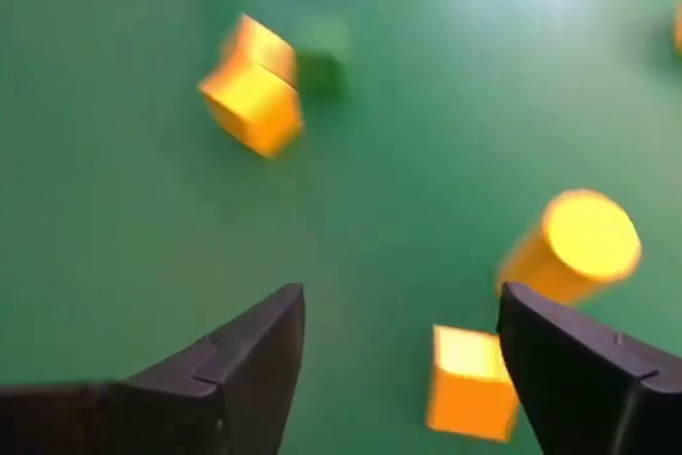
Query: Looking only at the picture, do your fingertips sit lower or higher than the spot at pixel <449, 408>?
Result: higher
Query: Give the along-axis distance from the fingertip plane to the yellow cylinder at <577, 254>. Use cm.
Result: 2.2 centimetres
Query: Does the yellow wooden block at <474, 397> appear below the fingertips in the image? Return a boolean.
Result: true
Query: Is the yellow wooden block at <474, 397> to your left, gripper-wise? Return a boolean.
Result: false
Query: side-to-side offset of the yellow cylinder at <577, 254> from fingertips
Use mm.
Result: right 57 millimetres
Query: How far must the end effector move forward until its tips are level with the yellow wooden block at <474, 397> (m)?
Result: 0.026 metres
